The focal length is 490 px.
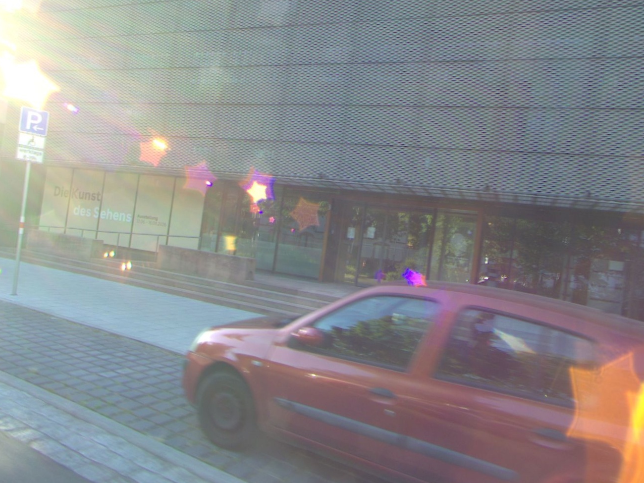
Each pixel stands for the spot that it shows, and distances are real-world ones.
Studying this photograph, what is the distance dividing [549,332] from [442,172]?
1093cm

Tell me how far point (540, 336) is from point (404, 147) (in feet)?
35.0

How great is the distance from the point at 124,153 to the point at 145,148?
2.96 feet

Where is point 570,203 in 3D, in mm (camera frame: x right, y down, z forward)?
(5396, -802, 10733)

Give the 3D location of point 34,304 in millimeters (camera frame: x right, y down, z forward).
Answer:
(-4671, 980, 7859)

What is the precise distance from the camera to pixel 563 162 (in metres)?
11.5

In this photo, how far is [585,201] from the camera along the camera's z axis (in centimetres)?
1036

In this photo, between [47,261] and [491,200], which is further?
[47,261]

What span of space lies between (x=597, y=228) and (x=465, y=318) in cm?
2110

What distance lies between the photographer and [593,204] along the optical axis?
10577 mm

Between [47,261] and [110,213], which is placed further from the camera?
[110,213]

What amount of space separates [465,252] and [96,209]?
13027 millimetres

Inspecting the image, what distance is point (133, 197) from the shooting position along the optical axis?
17.2m

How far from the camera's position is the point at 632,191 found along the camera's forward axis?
36.0ft

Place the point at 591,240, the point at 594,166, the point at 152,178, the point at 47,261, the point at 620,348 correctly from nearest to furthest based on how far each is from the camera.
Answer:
the point at 620,348 → the point at 594,166 → the point at 47,261 → the point at 152,178 → the point at 591,240

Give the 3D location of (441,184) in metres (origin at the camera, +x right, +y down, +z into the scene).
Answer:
(3.03, -1.40, 12.52)

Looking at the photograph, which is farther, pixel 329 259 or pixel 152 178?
pixel 152 178

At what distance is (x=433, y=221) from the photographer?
13297 millimetres

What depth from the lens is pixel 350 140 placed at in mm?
13516

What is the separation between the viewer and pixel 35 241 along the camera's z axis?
1513 cm

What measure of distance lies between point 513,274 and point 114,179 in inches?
539

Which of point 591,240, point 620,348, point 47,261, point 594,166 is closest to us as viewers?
point 620,348

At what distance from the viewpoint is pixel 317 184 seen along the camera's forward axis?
519 inches
